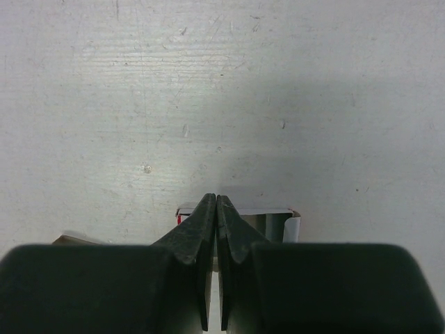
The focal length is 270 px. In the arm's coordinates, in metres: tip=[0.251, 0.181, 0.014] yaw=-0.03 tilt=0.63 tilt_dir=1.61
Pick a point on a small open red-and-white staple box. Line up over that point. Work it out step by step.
Small open red-and-white staple box: pixel (278, 221)
Going straight down, the gripper lands at: (217, 192)
Error right in the image ≈ 0.036 m
Error up in the image ≈ -0.016 m
Image right, in the arm's axes = (cos(yaw), sin(yaw)) = (cos(-0.03), sin(-0.03)) = (1.000, -0.030)
Image up, in the arm's axes = (-sin(yaw), cos(yaw)) = (0.030, 1.000)
Move = error right * image right + error up * image up = 0.036 * (1.000, -0.030) + (-0.016) * (0.030, 1.000) = (0.036, -0.017) m
Goal = tip + move = (0.251, 0.181) + (0.036, -0.017) = (0.287, 0.164) m
Distance to move = sqrt(0.036^2 + (-0.017)^2) = 0.040 m
Lined up before the move (within 0.02 m)? 0.040 >= 0.02, so no
